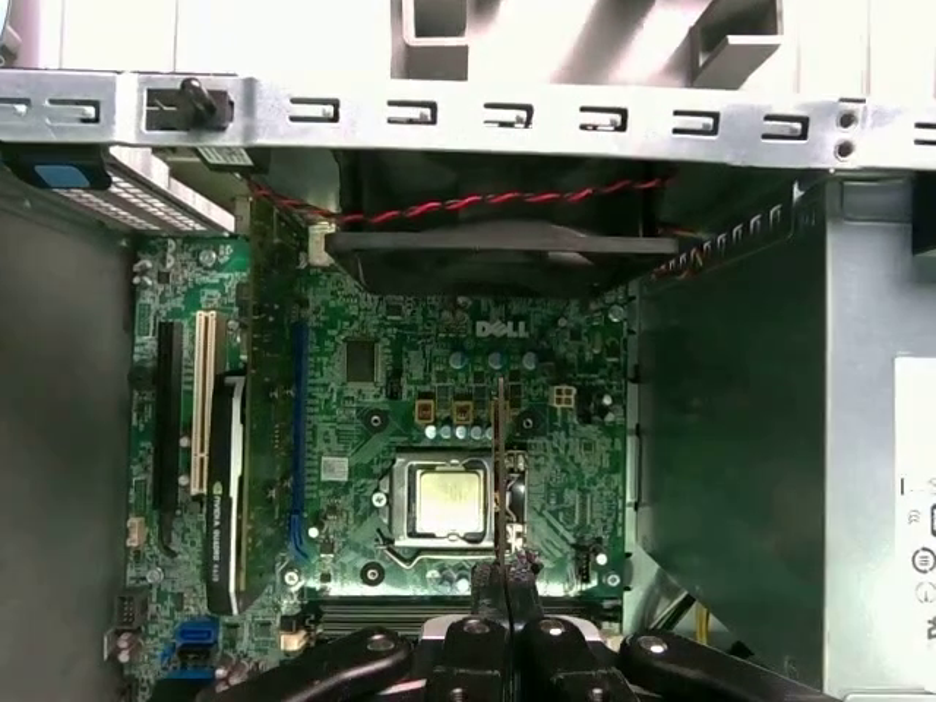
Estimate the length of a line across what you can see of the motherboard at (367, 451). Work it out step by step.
Actual size ~ 24.2 cm
Edge pixels: (130, 451), (623, 451)
Size in pixels = 623 - 130 = 493 px
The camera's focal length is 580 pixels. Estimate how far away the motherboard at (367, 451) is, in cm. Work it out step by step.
Depth = focal length * actual size / size in pixels = 580 * 24.2 / 493 = 28.5 cm
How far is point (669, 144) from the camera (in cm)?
13.4
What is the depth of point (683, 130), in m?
0.13
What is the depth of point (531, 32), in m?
0.30
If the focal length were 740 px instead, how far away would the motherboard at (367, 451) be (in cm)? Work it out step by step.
Depth = focal length * actual size / size in pixels = 740 * 24.2 / 493 = 36.3 cm
